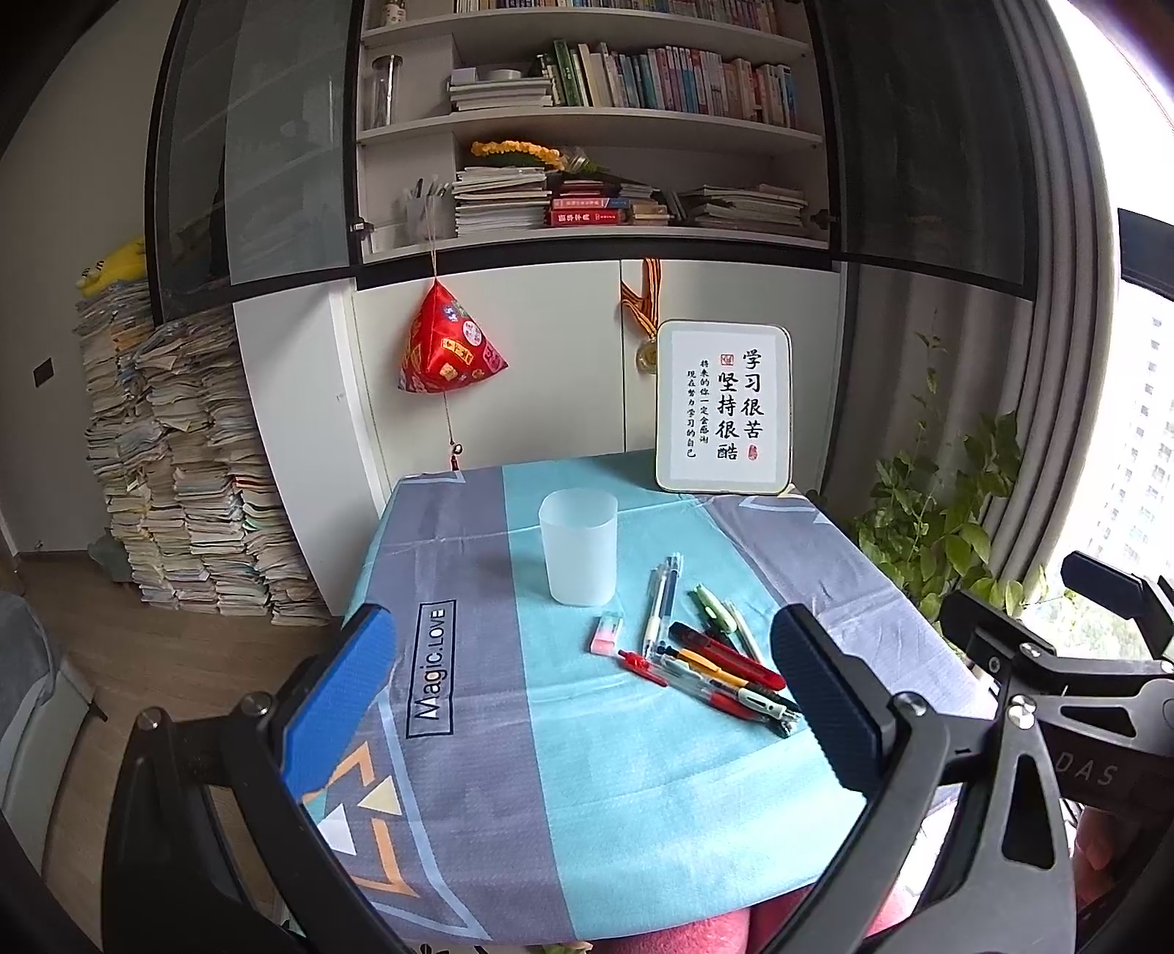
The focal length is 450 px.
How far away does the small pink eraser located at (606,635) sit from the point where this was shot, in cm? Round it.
38 centimeters.

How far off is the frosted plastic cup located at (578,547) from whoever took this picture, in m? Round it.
0.40 meters.

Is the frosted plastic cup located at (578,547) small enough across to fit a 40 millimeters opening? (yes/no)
No.

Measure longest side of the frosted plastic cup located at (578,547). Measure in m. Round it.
0.12 meters.

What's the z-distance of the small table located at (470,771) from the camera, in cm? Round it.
27 centimeters.

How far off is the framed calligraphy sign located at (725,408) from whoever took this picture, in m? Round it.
0.60 meters.

